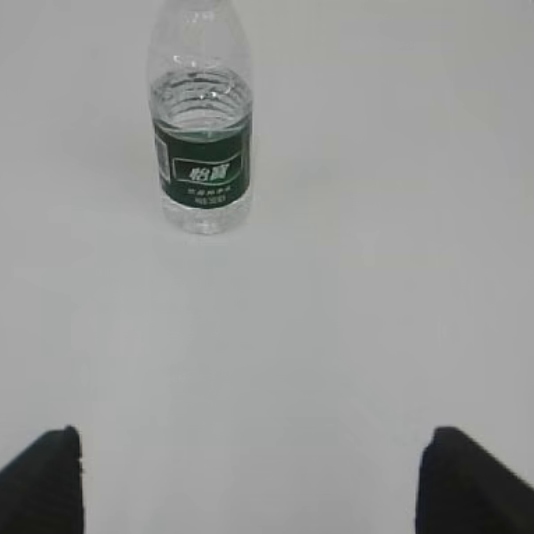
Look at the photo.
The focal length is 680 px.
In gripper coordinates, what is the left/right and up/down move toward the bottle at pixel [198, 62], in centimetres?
Left: 2 centimetres and up: 4 centimetres
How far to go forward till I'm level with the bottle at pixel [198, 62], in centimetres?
30 centimetres
